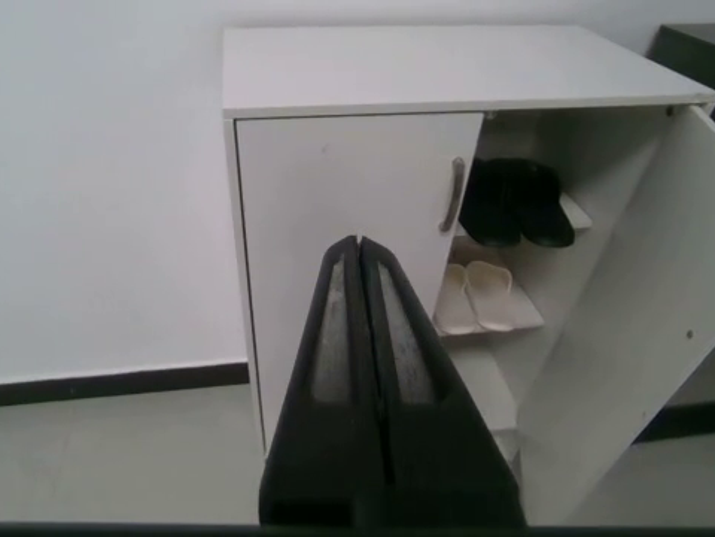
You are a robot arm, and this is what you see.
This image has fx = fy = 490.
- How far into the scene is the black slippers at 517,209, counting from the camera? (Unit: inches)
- about 23.2in
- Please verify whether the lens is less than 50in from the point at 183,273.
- yes
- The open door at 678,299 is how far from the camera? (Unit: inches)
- about 19.8in
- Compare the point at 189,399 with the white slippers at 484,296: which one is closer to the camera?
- the white slippers at 484,296
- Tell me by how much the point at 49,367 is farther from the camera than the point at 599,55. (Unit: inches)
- about 11.4in
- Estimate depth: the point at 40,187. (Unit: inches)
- about 23.4in
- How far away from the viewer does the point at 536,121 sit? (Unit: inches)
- about 27.5in
